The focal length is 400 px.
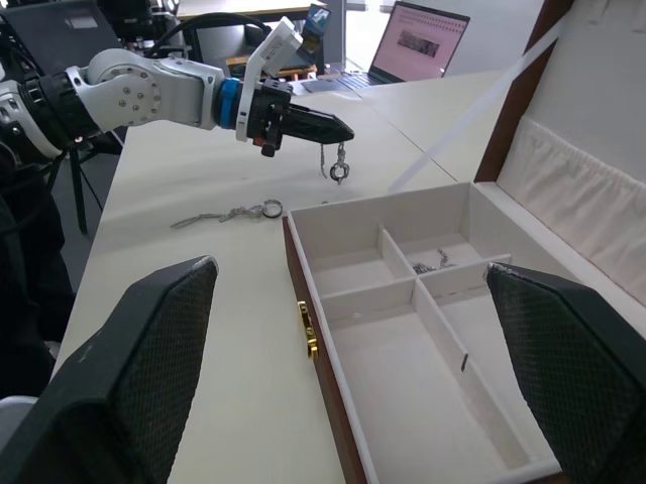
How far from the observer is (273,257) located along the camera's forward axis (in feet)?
1.176

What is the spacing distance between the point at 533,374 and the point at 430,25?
1.217 metres

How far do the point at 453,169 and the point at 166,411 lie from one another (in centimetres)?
45.9

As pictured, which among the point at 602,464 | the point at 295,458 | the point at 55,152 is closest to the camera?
the point at 602,464

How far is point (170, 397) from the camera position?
72 mm

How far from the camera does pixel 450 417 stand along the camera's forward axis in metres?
0.230

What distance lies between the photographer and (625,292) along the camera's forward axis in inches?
9.32

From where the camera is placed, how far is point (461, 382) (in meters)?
0.241

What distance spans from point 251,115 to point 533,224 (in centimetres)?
26.4

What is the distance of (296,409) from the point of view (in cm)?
24.2

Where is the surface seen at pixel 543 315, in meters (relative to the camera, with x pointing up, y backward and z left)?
(-0.014, -0.078, -0.044)

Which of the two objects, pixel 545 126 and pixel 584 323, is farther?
pixel 545 126

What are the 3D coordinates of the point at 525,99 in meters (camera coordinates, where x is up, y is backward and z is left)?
(0.118, -0.308, -0.163)

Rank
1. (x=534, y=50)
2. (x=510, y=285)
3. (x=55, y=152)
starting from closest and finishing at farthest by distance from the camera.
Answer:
1. (x=510, y=285)
2. (x=534, y=50)
3. (x=55, y=152)

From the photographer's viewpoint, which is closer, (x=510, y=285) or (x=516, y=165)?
(x=510, y=285)

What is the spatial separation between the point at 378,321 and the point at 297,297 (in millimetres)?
64

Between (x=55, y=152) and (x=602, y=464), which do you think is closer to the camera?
(x=602, y=464)

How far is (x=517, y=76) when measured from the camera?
295 millimetres

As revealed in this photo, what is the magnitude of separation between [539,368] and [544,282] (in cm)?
1.8

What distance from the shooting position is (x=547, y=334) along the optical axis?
7.7cm

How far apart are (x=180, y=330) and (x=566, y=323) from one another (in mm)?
73

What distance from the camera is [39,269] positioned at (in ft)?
2.810

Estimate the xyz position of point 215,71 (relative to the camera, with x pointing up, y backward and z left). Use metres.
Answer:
(0.170, -0.374, 0.102)
